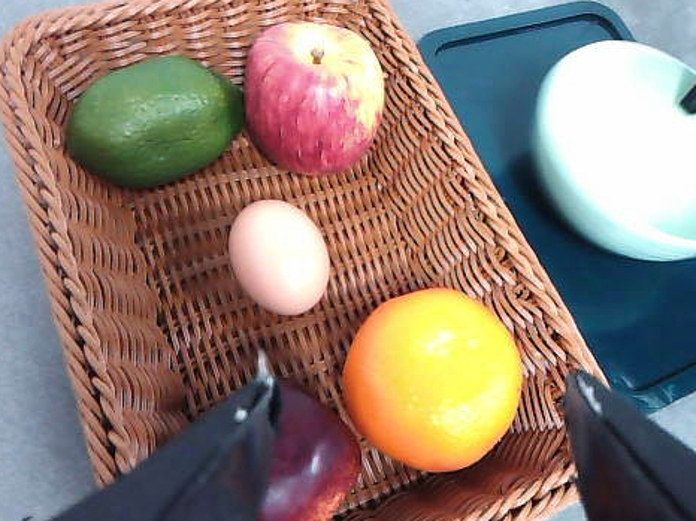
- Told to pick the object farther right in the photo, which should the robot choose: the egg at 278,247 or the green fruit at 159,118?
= the egg
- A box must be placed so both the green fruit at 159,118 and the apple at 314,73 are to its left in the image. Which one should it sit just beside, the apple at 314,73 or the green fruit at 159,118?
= the apple
